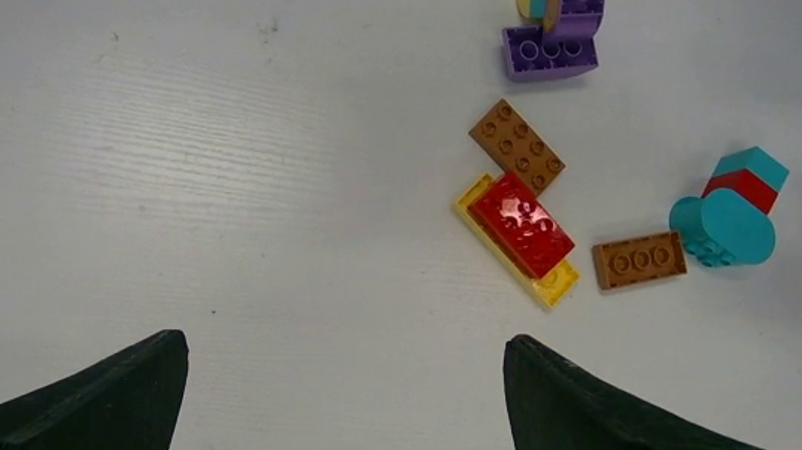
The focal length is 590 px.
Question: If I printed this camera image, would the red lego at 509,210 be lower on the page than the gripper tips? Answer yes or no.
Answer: No

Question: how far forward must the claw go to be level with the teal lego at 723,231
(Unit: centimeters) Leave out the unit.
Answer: 19.0

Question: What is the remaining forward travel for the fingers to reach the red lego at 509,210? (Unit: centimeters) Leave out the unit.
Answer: 18.0

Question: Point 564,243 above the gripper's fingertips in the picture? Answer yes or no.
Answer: Yes

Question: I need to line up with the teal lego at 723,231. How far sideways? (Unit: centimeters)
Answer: 24.7 to the right

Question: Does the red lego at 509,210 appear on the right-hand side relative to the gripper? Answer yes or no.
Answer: Yes

